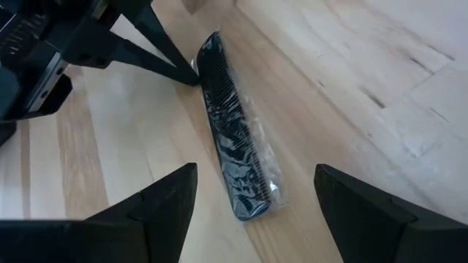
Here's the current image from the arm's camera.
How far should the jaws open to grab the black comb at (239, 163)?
Something like 24 mm.

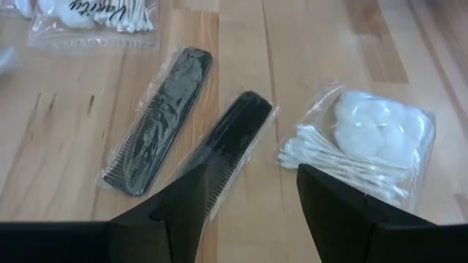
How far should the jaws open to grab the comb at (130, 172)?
Something like 30 mm.

